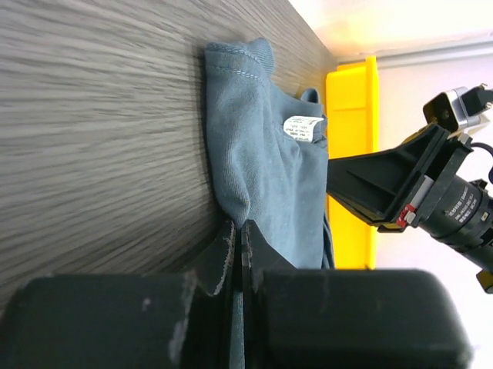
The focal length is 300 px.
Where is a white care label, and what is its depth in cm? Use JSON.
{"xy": [298, 127], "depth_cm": 23.0}
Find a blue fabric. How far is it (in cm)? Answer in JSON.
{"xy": [269, 176], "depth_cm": 18.1}
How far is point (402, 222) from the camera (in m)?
0.240
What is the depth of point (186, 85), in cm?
11.7
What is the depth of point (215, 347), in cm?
5.6
